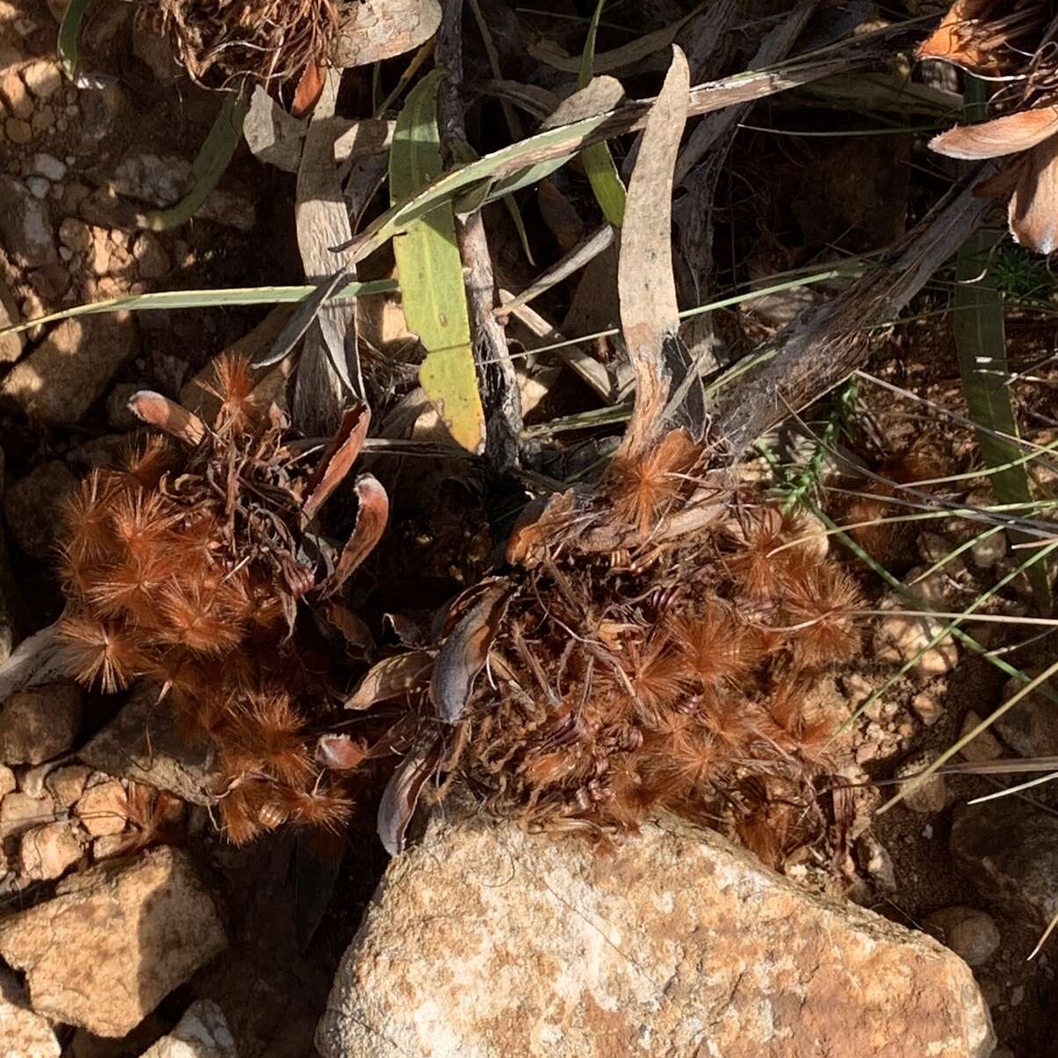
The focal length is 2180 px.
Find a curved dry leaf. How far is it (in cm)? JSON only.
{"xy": [650, 259], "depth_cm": 36.9}
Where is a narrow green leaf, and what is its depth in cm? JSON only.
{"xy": [990, 365], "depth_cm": 40.6}
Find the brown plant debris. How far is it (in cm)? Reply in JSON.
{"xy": [635, 663], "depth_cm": 35.3}
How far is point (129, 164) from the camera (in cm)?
44.8
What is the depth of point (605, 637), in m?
0.348
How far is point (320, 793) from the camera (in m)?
0.378
